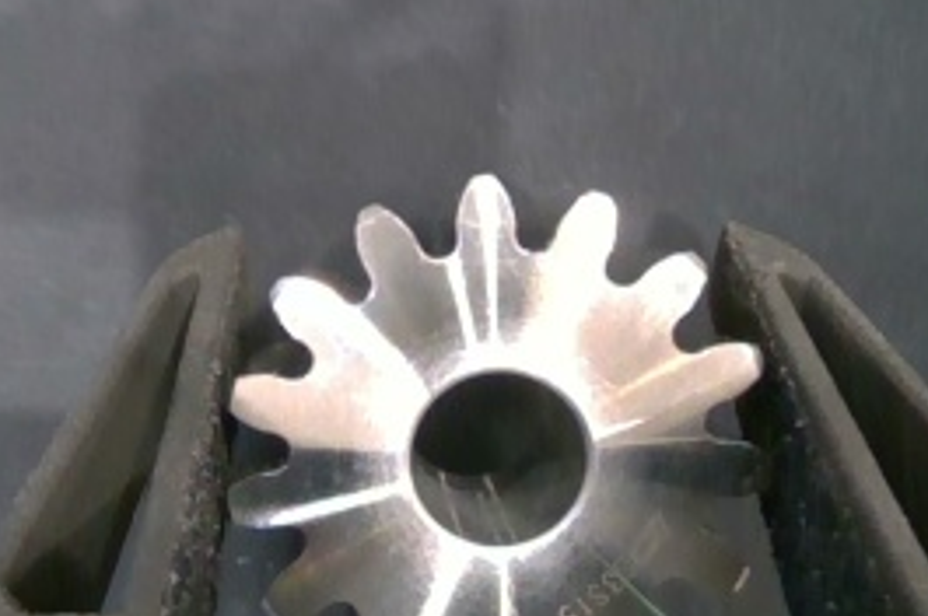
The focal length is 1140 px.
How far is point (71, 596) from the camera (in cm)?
8.2
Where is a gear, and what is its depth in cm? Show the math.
Position in the image: (572, 449)
Edge pixels: (286, 438), (733, 469)
Span in the image = sqrt((733 - 286)^2 + (469 - 438)^2) = 448 px
Physical span: about 4.1 cm
Depth = focal length * physical span / span in the image = 1140 * 4.1 / 448 = 10.4 cm
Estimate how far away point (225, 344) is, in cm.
10.5
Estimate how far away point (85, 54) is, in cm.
13.3
